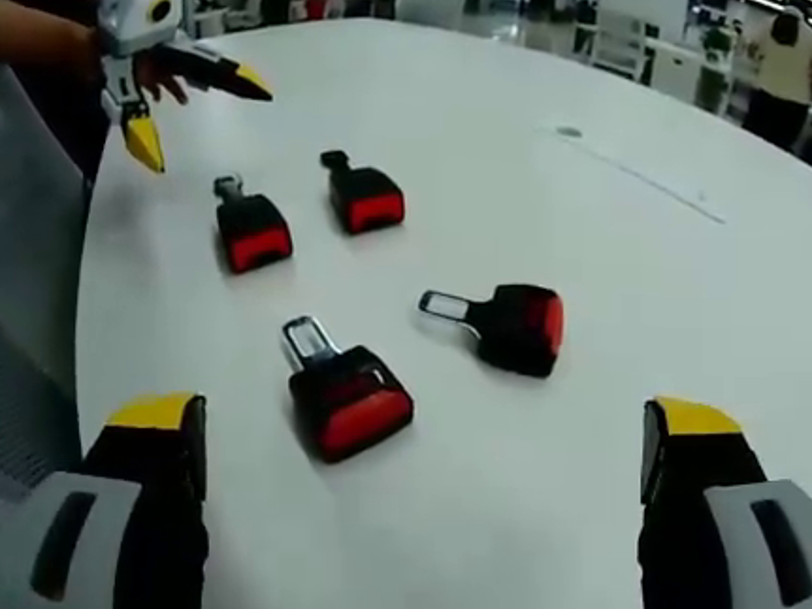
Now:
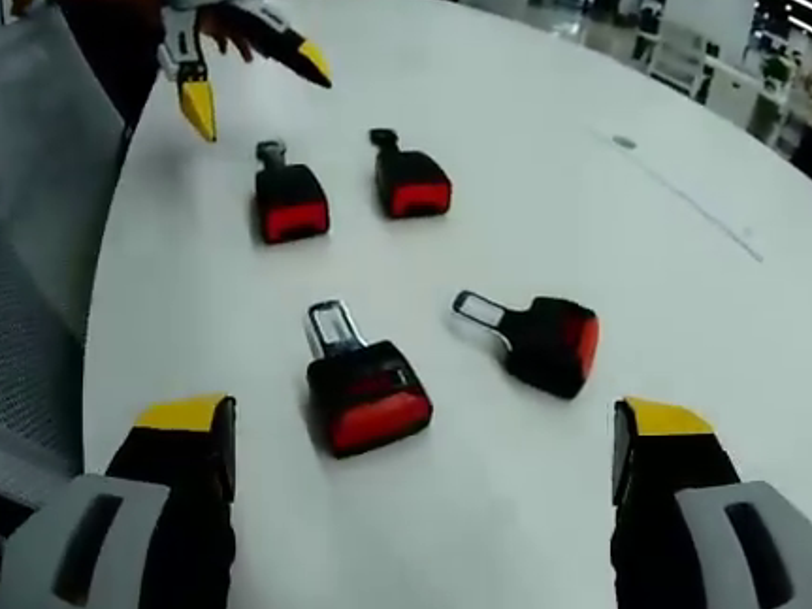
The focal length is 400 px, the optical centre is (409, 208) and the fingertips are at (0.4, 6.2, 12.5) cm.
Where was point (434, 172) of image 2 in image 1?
[386, 185]
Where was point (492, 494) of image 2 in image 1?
[486, 482]
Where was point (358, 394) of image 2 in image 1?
[339, 399]
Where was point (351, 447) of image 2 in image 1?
[340, 450]
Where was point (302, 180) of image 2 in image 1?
[261, 208]
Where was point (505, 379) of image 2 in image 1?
[479, 367]
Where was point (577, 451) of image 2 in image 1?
[560, 427]
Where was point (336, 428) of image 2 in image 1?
[323, 434]
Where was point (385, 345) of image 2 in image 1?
[359, 350]
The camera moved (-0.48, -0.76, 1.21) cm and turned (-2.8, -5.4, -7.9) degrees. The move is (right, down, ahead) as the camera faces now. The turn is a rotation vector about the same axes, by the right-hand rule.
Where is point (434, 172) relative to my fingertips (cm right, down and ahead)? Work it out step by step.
Same point in image 1: (386, 185)
Lens distortion: small
Without the rotation = (386, 185) rotated by (2.8, 5.4, 7.9) degrees = (428, 165)
Parallax in y = 165 − 172 = -7 px, too small to triangulate
Depth by eye ≈ 32.2 cm
Right of the camera = (x − centre x) × depth / focal length = (434 − 409) × 32.2 / 400 = 2.0 cm
Down from the camera = (y − centre y) × depth / focal length = (172 − 208) × 32.2 / 400 = -2.9 cm
Offset = (right, down, depth) − fingertips = (2.0, -2.9, 32.2) − (0.4, 6.2, 12.5) = (1.6, -9.1, 19.7) cm
Would the fingertips close on that exact spot? no
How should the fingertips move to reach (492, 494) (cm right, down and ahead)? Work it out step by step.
Same point in image 1: (486, 482)
Lens distortion: too large to triangulate
Depth by eye ≈ 15.2 cm
Right of the camera ≈ 3.9 cm
Down from the camera ≈ 13.7 cm
Offset = (right, down, depth) − fingertips = (3.9, 13.7, 15.2) − (0.4, 6.2, 12.5) = (3.5, 7.5, 2.7) cm
Would the fingertips close on that exact spot? no
